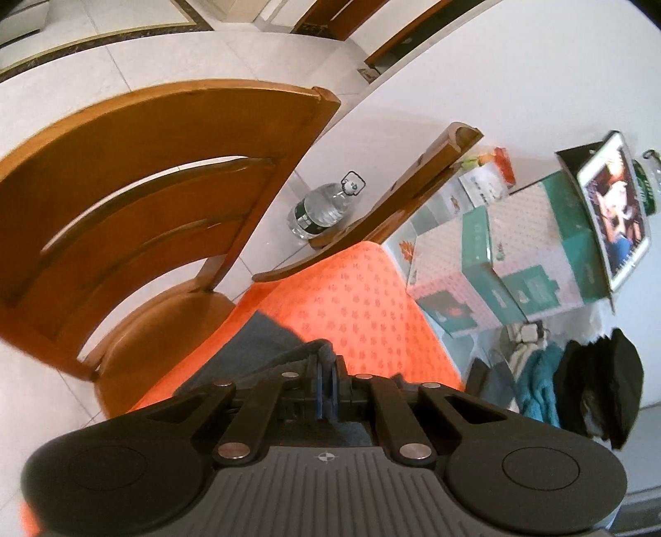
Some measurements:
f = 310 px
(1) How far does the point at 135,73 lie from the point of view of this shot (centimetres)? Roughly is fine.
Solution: 109
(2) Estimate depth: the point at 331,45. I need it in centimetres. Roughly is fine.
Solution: 246
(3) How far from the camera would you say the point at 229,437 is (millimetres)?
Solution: 62
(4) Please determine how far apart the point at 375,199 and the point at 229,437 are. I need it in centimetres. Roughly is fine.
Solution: 128
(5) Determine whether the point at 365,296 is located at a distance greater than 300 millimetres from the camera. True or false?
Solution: true
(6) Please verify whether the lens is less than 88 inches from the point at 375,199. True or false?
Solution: true
